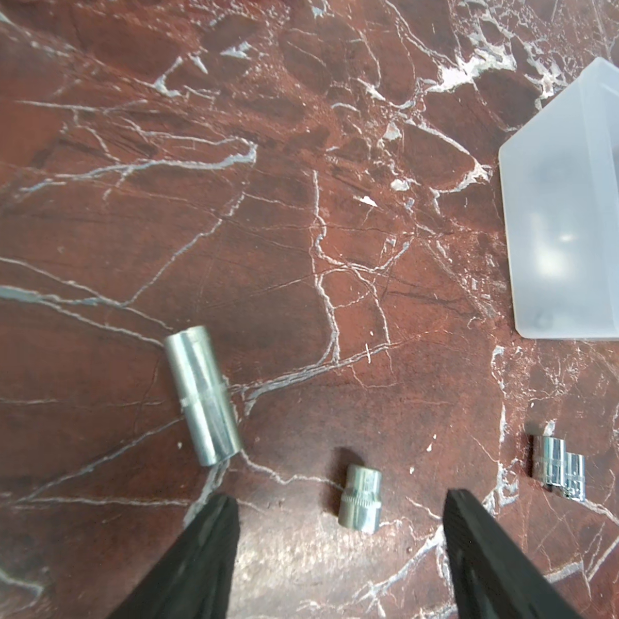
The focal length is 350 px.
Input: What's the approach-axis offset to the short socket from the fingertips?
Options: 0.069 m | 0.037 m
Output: 0.037 m
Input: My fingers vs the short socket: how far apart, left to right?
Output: 0.009 m to the right
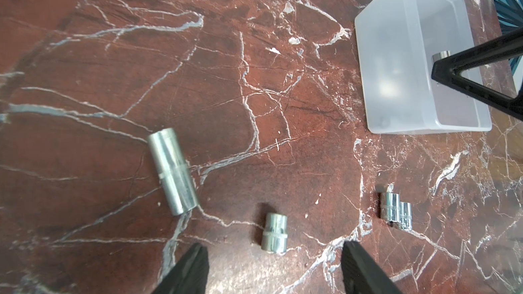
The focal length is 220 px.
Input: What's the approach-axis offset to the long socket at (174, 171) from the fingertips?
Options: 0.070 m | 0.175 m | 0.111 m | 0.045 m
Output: 0.045 m
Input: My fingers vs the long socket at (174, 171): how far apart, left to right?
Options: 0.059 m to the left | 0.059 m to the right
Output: 0.059 m to the left
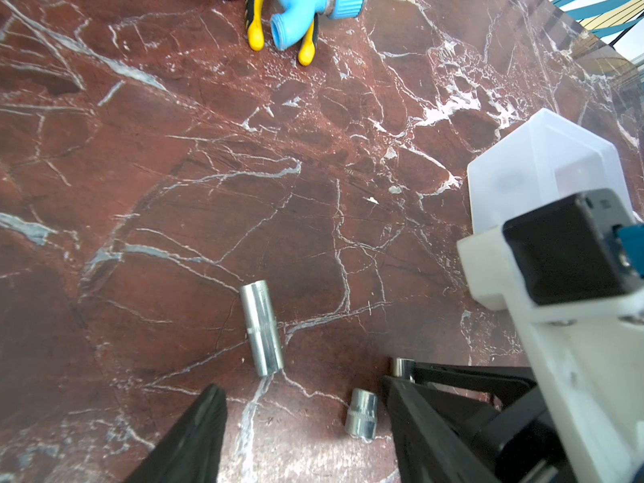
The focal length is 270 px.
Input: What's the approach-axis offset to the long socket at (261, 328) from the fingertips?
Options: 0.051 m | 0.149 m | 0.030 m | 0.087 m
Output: 0.051 m
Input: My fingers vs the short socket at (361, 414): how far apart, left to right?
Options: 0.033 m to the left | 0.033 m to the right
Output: 0.033 m to the right
